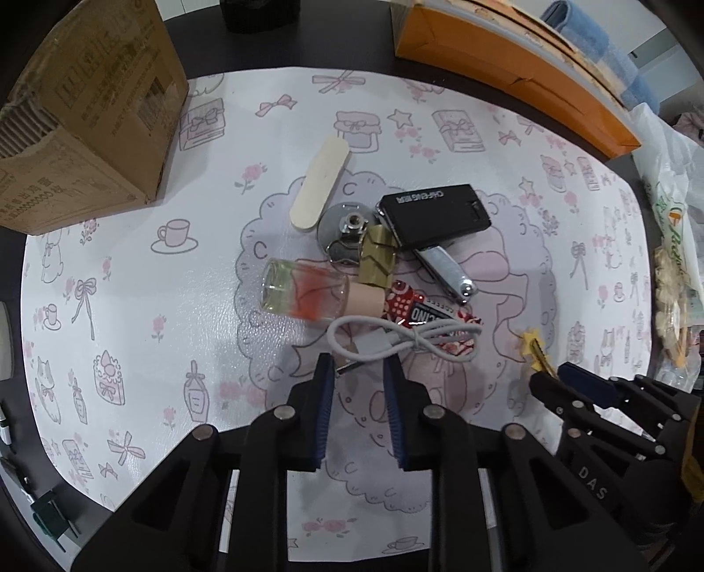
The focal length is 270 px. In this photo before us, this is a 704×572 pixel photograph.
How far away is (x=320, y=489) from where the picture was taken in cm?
13.8

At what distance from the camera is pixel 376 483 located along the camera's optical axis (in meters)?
0.144

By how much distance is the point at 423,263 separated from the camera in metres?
0.148

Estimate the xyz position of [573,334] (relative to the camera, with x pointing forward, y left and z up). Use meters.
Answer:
(0.174, -0.186, -0.037)

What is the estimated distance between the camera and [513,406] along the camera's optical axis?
0.528 ft

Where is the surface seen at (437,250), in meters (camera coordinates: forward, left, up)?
(0.146, -0.045, 0.023)

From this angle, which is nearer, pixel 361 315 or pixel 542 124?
pixel 361 315

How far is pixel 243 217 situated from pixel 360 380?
0.114m

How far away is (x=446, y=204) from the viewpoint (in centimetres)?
14.6

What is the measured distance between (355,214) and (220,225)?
3.10 inches

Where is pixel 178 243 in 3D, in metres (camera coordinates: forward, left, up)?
(0.135, 0.107, 0.029)

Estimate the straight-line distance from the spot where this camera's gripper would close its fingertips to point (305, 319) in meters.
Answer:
0.037

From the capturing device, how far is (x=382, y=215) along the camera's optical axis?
0.144m

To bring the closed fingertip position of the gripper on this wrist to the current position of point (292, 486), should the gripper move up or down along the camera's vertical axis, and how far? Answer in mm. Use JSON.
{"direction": "down", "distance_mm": 89}

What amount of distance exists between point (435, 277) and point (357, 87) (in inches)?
5.90

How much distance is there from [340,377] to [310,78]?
0.208 metres

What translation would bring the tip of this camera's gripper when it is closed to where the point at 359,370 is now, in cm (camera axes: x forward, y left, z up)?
(1.6, -0.2, -0.9)

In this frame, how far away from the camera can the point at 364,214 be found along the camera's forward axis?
0.150 m

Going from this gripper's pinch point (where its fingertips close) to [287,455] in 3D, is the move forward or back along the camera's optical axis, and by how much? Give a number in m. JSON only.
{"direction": "back", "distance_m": 0.066}

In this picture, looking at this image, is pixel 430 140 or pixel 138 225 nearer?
pixel 138 225

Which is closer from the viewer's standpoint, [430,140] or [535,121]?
[430,140]

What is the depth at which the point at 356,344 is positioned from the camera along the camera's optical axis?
0.480ft

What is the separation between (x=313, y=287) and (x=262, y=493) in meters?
0.104

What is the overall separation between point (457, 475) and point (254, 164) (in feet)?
0.581

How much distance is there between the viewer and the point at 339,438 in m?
0.143
